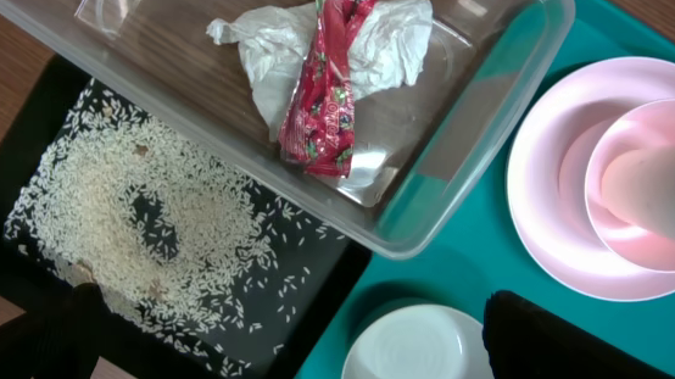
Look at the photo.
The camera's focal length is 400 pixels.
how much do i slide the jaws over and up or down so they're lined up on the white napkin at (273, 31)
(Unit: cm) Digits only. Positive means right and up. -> -1.6, 3.7
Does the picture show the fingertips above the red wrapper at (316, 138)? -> no
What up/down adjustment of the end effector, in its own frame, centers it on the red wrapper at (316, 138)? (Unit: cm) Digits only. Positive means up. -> -3.0
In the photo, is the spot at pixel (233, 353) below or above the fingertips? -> below
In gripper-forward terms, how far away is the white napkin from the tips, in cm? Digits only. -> 20.2
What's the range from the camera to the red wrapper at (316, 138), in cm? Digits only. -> 27.0
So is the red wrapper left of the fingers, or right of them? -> right
